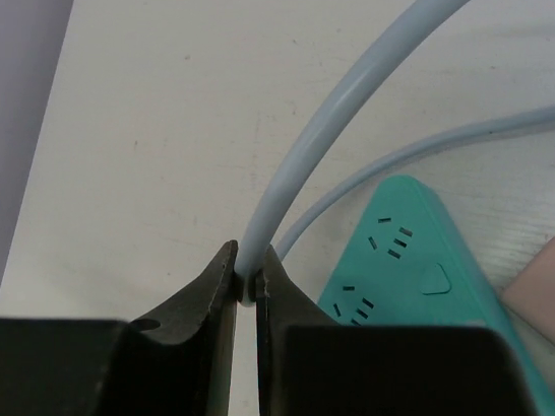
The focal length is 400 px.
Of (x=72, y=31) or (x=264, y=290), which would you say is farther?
(x=72, y=31)

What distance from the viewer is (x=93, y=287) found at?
0.396 metres

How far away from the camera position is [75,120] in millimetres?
477

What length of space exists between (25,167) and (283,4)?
0.448 m

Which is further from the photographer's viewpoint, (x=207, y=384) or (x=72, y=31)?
(x=72, y=31)

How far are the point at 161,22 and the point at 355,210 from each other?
30.8cm

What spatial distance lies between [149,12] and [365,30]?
0.887 feet

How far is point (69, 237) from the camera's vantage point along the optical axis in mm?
436

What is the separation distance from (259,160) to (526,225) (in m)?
0.181

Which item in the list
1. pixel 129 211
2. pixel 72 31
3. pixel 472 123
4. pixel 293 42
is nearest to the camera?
pixel 472 123

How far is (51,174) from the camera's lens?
0.485 metres

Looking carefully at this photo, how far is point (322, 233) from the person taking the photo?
0.268m

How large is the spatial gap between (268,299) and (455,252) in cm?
12.7

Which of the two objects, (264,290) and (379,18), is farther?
(379,18)

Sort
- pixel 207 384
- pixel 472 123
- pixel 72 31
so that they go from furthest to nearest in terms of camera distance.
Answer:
pixel 72 31
pixel 472 123
pixel 207 384

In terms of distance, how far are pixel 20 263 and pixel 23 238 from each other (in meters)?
0.031

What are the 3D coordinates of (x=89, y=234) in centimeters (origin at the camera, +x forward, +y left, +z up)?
(41.6, 20.0, -2.9)

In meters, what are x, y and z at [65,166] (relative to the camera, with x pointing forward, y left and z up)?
(0.470, 0.256, 0.050)

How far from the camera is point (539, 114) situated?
8.39 inches

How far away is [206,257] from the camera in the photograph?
0.320 metres

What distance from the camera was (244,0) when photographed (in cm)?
35.4

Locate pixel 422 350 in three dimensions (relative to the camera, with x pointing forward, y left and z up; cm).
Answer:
(3.3, -1.2, -1.2)

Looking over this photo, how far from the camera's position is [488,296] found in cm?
18.8
